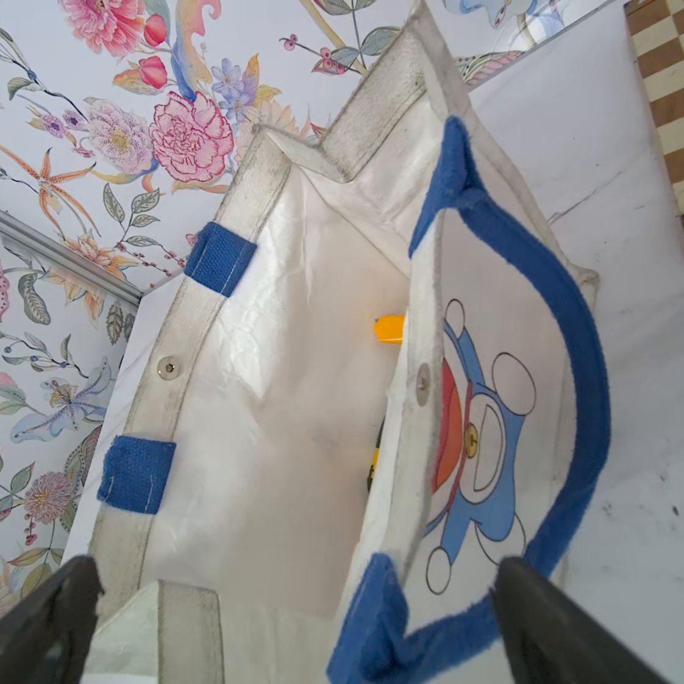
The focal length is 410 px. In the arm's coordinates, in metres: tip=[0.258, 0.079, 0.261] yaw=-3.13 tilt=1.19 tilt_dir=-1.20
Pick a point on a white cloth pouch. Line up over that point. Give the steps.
White cloth pouch: at (301, 250)
Going straight down, the gripper lands at: (373, 596)
Error right in the image ≈ -0.061 m
Error up in the image ≈ 0.205 m
Image right, in the arm's axes = (cos(yaw), sin(yaw)) = (cos(-3.13), sin(-3.13)) = (-1.000, -0.012)
Image up, in the arm's axes = (-sin(yaw), cos(yaw)) = (0.012, -1.000)
Move = error right · image right + error up · image up = -0.061 · (-1.000, -0.012) + 0.205 · (0.012, -1.000) = (0.063, -0.204) m
Target = tip + move = (0.258, 0.079) + (0.063, -0.204) = (0.321, -0.125) m
Distance to move = √(0.063² + (-0.204)²) = 0.214 m
Lined up already (within 0.02 m)? 0.214 ≥ 0.02, so no
